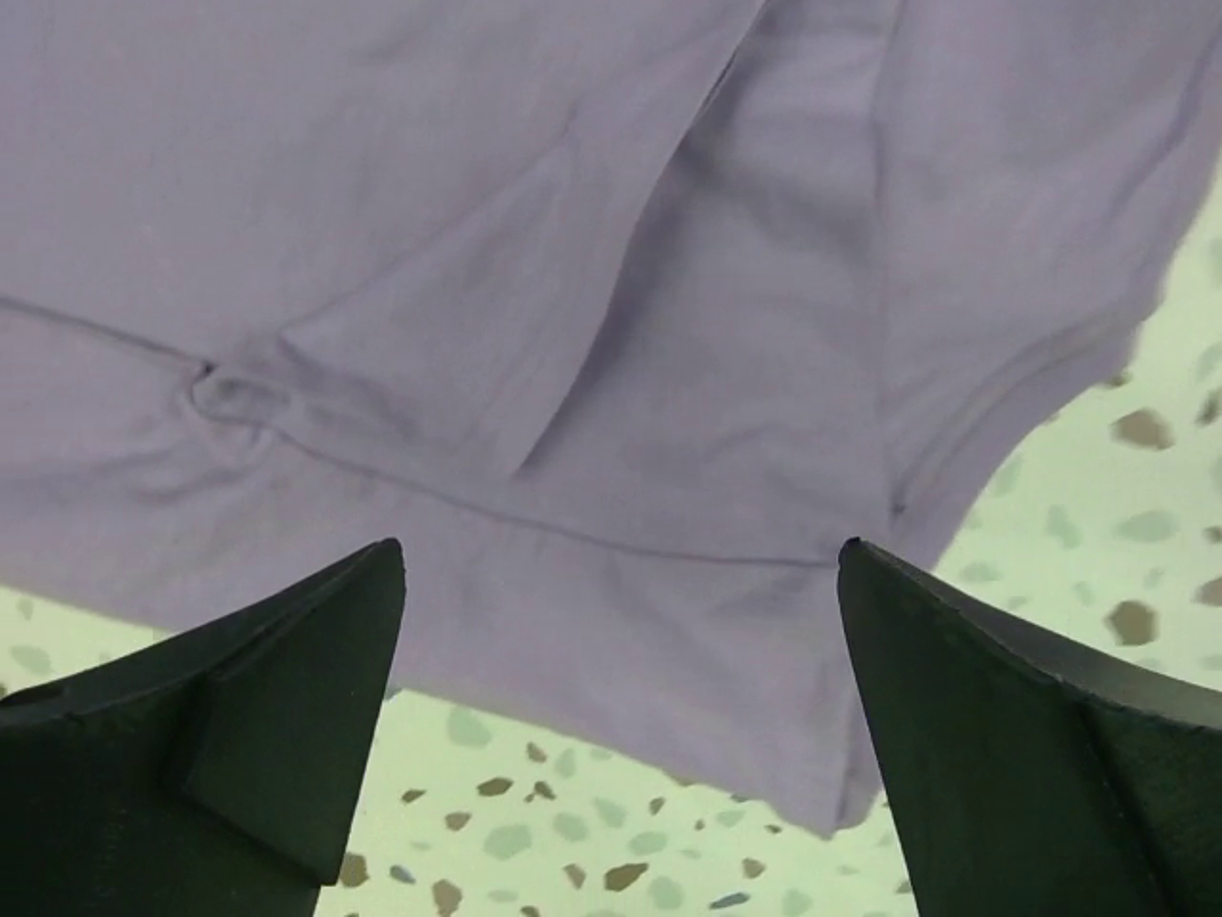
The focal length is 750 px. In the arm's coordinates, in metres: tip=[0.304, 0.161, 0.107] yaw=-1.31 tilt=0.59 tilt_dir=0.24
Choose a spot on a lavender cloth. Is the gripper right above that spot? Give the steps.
Lavender cloth: at (621, 304)
Spot straight below the gripper: (618, 442)
Error right in the image ≈ 0.001 m
Error up in the image ≈ 0.043 m
Image right, in the arm's axes = (cos(yaw), sin(yaw)) = (cos(-1.31), sin(-1.31)) = (0.258, -0.966)
Image up, in the arm's axes = (-sin(yaw), cos(yaw)) = (0.966, 0.258)
Move = error right × image right + error up × image up = 0.001 × (0.258, -0.966) + 0.043 × (0.966, 0.258) = (0.042, 0.010) m
Goal = tip + move = (0.304, 0.161) + (0.042, 0.010) = (0.346, 0.171) m
Length of the move = √(0.042² + 0.010²) = 0.043 m
Lined up (within 0.02 m)? 0.043 ≥ 0.02, so no
